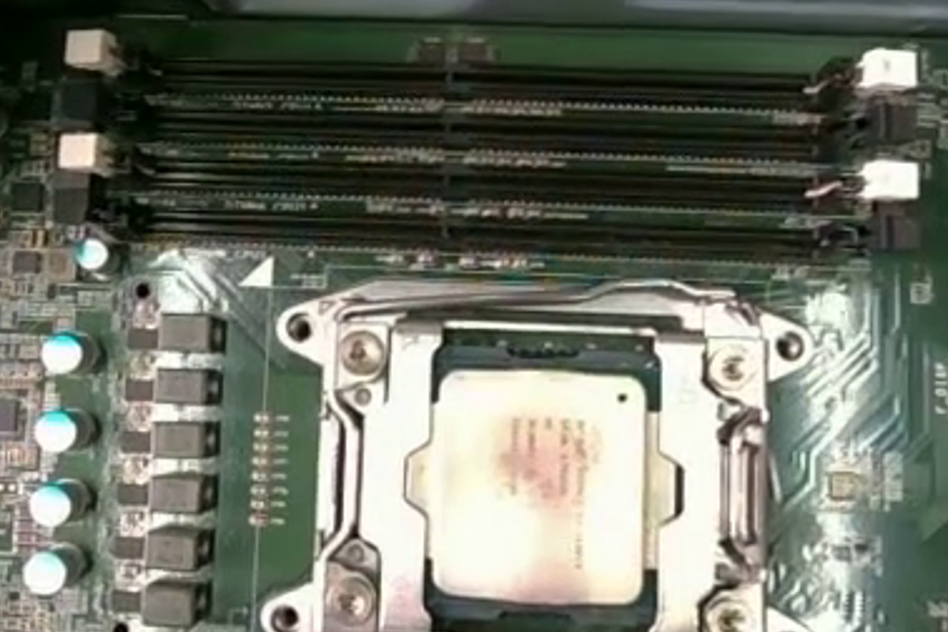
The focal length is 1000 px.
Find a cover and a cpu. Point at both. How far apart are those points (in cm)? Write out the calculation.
Cover: pixel (743, 475), depth ≈ 18.2 cm
Cpu: pixel (547, 482), depth ≈ 18.2 cm
Offset in the image plane ≈ 3.6 cm
Depth offset = 18.2 - 18.2 = 0.0 cm
Total distance = √(offset in the image plane² + depth offset²) = √(3.6² + 0.0²) = 3.6 cm
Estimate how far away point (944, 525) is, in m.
0.185
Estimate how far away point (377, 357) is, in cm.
18.8
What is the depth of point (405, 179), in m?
0.195
